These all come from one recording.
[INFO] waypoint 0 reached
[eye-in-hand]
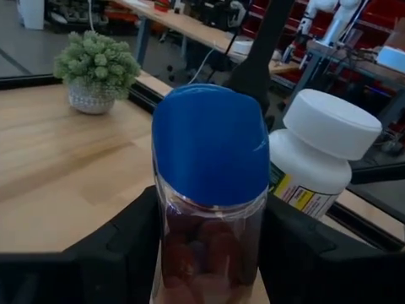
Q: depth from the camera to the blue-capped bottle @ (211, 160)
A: 7.9 cm.
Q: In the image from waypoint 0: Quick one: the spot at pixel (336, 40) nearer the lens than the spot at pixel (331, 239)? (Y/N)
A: N.
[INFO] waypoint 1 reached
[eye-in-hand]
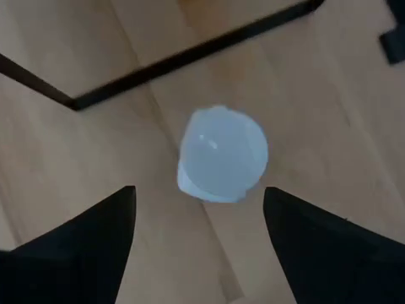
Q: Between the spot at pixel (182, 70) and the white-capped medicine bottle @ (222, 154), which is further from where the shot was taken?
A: The spot at pixel (182, 70).
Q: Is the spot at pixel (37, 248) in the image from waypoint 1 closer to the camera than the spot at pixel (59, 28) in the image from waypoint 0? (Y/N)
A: Y.
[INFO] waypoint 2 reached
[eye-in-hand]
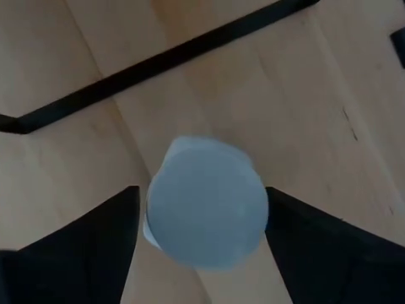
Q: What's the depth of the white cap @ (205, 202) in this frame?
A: 8.6 cm.
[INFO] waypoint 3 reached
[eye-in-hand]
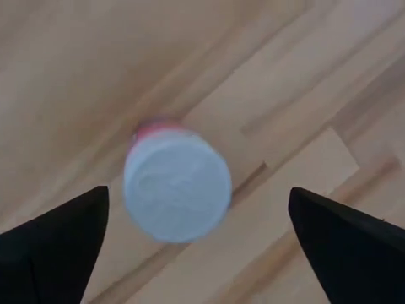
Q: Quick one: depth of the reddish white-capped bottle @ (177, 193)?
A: 9.2 cm.
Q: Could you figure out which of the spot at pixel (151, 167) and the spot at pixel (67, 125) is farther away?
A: The spot at pixel (67, 125).
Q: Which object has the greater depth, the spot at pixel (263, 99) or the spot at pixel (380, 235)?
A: The spot at pixel (263, 99).
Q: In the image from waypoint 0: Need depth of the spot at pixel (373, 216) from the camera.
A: 55.7 cm.
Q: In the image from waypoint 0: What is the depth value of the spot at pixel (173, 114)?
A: 8.4 cm.
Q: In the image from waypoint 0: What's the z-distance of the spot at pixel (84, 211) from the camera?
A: 33.5 cm.
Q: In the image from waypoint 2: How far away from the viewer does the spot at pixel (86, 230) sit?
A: 6.6 cm.
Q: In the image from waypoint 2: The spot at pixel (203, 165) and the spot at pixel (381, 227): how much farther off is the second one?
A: 10.0 cm.
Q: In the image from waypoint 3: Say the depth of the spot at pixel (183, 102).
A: 16.5 cm.
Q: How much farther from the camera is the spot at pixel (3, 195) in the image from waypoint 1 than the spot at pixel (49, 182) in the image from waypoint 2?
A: 3.3 cm.
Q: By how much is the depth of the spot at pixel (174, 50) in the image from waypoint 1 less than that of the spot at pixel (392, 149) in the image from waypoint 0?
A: 340.0 cm.
